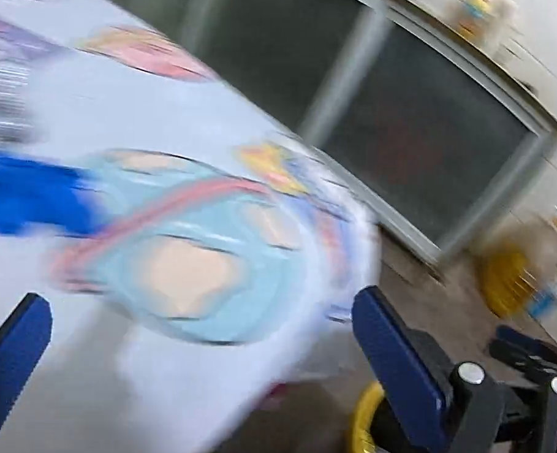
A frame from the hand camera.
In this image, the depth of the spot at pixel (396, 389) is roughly 9.2 centimeters.
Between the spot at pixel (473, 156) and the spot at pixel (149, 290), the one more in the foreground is the spot at pixel (149, 290).
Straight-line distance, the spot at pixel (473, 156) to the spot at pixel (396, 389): 109.2 centimeters.
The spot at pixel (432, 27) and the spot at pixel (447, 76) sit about 14.4 centimeters from each other.
